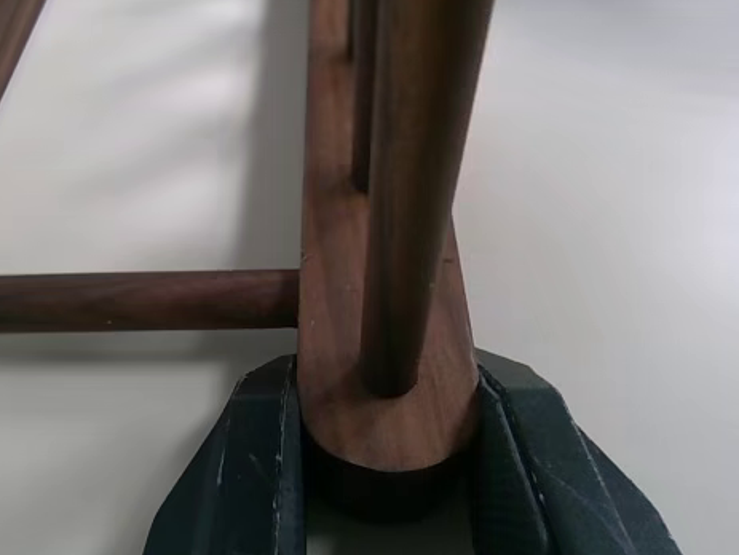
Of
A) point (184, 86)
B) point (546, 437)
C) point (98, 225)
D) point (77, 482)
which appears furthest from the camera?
point (184, 86)

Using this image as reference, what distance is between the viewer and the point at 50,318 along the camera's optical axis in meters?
0.095

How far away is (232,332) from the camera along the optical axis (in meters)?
0.111

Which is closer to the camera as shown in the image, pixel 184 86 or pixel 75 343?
pixel 75 343

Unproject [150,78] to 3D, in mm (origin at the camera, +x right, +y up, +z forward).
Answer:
(-56, 50, 160)

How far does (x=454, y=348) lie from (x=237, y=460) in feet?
0.110

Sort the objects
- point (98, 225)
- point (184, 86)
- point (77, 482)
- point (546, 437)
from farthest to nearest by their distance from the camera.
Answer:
point (184, 86) > point (98, 225) > point (77, 482) > point (546, 437)

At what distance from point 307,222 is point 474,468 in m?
0.045

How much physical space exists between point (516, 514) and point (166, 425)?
0.058 m

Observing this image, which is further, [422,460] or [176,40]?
[176,40]

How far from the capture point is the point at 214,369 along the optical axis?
0.106 metres

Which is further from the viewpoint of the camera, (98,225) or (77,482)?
(98,225)

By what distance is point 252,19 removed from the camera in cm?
17.7

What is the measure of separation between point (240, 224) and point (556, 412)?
0.076 m

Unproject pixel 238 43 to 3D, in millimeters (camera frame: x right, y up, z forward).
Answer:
(-35, 62, 170)

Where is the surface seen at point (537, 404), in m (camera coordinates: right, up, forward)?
(0.019, -0.015, 0.075)

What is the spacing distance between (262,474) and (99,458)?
4.3 cm

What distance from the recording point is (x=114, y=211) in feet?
0.424

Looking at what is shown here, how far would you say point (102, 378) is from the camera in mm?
103

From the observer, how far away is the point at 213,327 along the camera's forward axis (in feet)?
0.325

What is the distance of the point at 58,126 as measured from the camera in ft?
0.486

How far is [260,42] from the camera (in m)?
0.170

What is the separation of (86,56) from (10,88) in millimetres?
21
